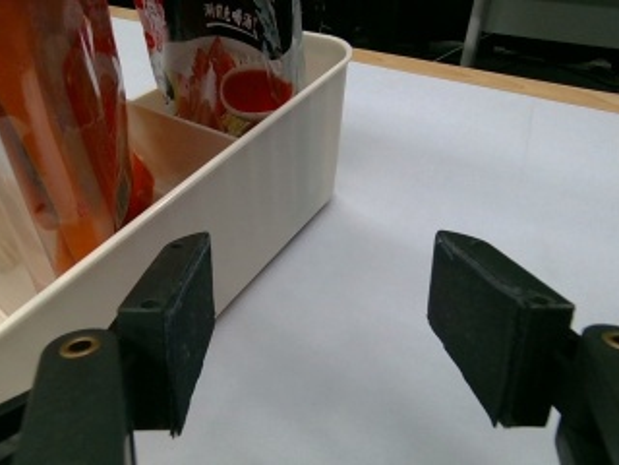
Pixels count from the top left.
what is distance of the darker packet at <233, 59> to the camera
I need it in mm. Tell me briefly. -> Depth: 197 mm.
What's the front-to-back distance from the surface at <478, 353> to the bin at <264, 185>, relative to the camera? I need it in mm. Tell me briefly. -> Looks like 98 mm.
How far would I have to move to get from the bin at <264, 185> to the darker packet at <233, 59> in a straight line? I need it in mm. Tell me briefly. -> Somewhere around 66 mm.
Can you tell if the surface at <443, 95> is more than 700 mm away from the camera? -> No
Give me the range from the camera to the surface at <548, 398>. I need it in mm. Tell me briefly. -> About 74 mm.
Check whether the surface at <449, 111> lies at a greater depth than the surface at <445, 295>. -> Yes
